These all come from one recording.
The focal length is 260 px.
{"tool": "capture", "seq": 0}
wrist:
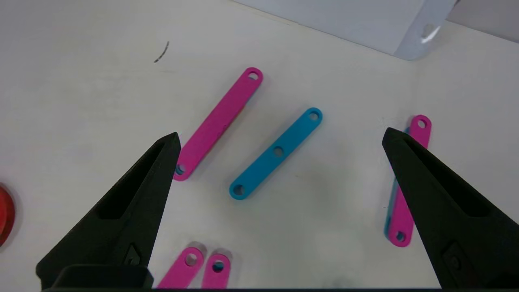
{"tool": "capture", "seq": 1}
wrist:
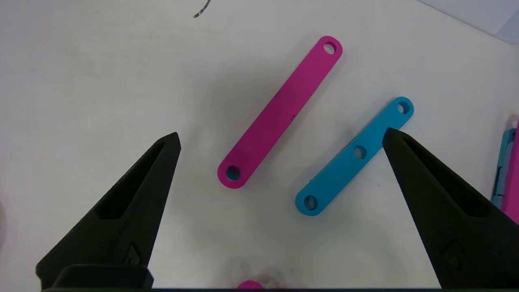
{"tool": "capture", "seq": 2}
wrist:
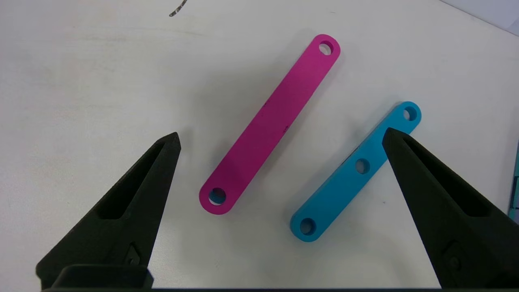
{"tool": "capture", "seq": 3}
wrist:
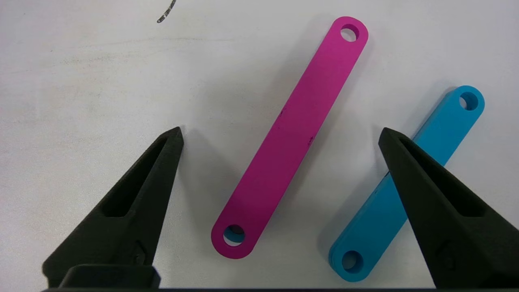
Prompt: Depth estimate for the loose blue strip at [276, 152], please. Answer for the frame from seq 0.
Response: around 9.7 in

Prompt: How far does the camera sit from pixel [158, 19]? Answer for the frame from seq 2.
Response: around 6.4 in

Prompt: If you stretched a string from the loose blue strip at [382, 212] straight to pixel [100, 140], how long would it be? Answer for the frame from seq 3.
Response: around 5.5 in

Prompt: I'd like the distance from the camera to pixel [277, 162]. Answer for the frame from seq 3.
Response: around 4.7 in

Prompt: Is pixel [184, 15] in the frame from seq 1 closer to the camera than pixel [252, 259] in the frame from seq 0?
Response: yes

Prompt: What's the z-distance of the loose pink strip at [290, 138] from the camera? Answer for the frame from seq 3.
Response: around 4.8 in

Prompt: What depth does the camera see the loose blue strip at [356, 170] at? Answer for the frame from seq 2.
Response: around 6.5 in

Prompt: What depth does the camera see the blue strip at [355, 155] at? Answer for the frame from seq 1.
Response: around 7.4 in

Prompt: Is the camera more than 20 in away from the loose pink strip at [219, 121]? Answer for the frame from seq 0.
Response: no

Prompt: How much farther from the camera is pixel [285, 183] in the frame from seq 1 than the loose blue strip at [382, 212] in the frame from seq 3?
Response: 2.3 in

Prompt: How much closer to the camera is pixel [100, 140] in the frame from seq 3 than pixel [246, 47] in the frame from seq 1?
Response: 2.5 in

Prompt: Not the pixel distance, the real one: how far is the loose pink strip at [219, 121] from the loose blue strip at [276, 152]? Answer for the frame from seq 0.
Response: around 2.3 in

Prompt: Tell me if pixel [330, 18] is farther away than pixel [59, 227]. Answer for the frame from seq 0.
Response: yes

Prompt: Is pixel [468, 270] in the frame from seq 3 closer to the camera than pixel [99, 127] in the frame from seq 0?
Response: yes

